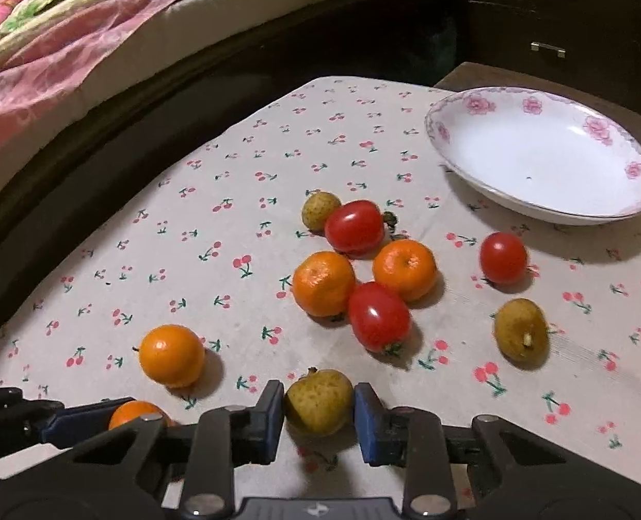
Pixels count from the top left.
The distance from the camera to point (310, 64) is 50.9 centimeters.
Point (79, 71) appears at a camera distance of 25.3 centimeters.
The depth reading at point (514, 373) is 16.3 centimeters.
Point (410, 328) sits 17.6 centimeters from the camera.
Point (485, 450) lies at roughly 7.1 centimeters from the camera.
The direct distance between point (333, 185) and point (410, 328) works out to 14.2 centimeters.
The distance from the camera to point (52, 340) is 22.4 centimeters.
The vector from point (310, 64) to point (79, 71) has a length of 34.0 centimeters.
